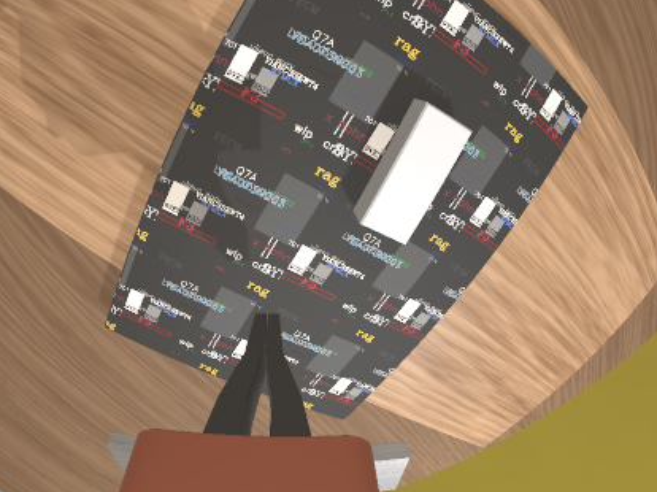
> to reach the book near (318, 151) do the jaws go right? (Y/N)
Y
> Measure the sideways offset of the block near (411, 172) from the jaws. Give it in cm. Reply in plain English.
Measured sideways from the fingers, the position of the block near (411, 172) is 6cm right.
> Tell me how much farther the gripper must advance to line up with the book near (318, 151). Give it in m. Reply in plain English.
Only counting the approach direction, the book near (318, 151) is forward of the fingertip plane by 0.03m.
